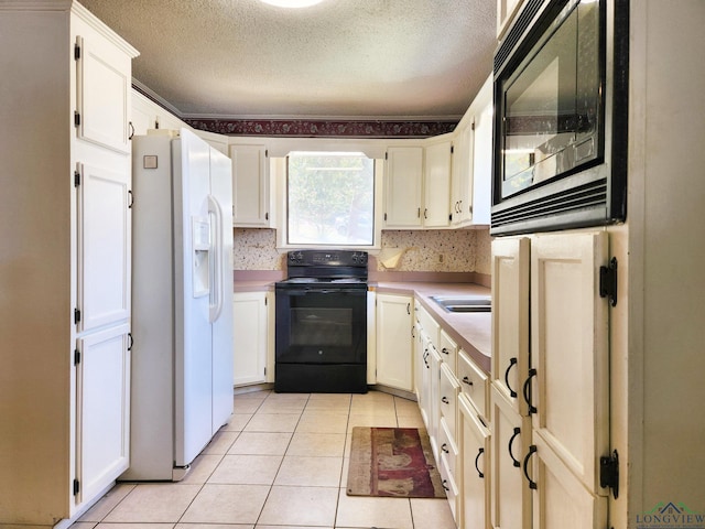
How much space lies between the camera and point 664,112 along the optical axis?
0.60 meters

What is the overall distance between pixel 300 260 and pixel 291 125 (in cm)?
123

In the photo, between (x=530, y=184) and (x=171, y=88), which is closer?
(x=530, y=184)

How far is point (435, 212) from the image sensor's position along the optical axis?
3607 millimetres

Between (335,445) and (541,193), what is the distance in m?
2.21

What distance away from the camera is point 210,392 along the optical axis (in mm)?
2566

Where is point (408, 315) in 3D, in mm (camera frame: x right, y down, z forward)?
(435, 401, 3402)

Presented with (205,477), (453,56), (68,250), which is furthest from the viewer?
(453,56)

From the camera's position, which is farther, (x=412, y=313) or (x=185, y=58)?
(x=412, y=313)

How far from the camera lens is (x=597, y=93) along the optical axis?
65 cm

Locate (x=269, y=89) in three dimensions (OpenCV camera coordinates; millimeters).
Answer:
(-627, -1317, 3281)

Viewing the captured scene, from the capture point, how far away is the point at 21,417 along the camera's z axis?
67.9 inches

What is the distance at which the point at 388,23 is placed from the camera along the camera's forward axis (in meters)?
2.30

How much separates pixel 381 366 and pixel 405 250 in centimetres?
111

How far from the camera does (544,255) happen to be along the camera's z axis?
857 millimetres

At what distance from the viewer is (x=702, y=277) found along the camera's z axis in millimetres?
605

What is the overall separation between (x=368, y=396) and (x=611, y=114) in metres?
3.20

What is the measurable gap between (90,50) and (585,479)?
2.15 meters

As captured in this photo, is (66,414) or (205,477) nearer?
(66,414)

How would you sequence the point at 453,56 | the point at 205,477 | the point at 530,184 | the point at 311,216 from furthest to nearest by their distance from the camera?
the point at 311,216
the point at 453,56
the point at 205,477
the point at 530,184

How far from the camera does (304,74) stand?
2.97m

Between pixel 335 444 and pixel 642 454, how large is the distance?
2257mm

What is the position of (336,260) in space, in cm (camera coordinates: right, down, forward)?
(-15, -4, 399)
